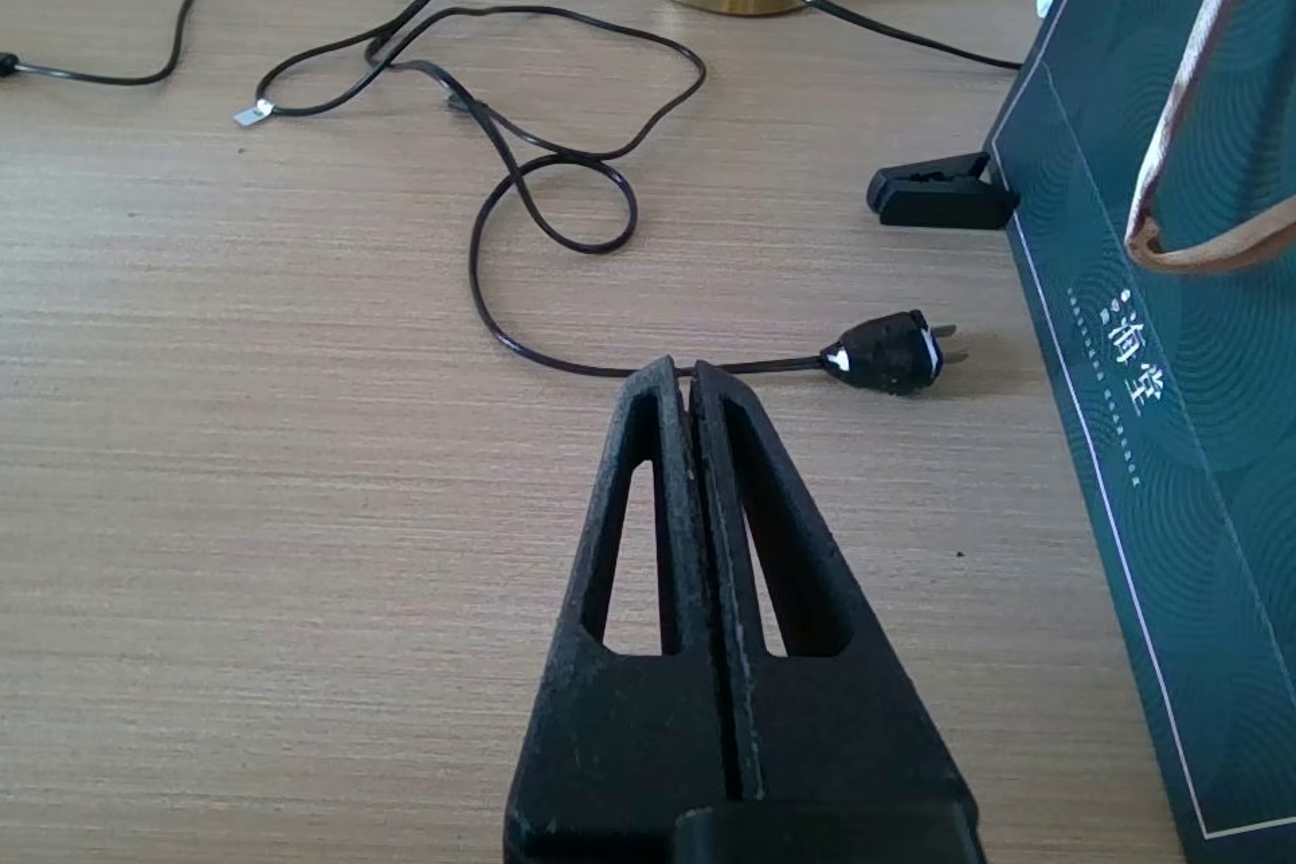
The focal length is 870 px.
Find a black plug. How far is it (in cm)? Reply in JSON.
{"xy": [885, 358], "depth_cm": 36.7}
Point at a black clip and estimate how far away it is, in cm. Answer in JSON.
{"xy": [934, 192], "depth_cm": 42.1}
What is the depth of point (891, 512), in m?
0.342
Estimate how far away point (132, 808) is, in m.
0.265
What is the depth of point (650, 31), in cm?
50.7
